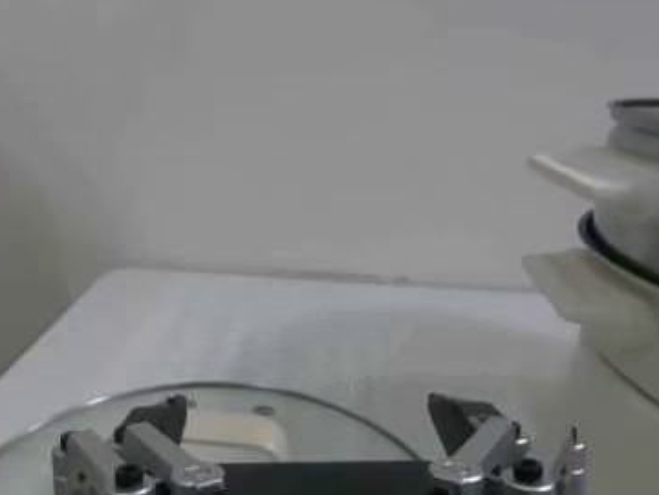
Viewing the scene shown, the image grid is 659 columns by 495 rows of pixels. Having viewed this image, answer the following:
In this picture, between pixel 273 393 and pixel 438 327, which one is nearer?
pixel 273 393

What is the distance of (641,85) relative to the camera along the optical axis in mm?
606

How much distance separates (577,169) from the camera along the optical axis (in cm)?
28.8

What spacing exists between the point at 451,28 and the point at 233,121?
23.1 centimetres

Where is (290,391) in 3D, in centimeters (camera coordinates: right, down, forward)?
(-2.9, 10.4, 43.4)

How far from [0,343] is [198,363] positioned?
1.247 feet

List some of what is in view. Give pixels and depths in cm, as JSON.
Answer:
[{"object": "cover", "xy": [37, 470], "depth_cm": 34.5}]

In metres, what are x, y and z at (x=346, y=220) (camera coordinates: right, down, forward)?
(0.017, -0.028, 0.654)

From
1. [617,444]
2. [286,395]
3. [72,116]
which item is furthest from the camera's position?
[72,116]

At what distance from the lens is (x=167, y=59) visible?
60.0cm

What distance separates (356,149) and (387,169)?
39 mm

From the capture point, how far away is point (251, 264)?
67.3 cm

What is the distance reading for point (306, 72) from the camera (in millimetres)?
604

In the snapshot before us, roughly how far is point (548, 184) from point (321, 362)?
31.4 centimetres

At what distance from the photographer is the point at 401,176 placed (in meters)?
0.639

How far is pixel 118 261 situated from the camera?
2.206ft

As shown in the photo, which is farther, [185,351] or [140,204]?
[140,204]

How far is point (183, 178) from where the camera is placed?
25.24 inches
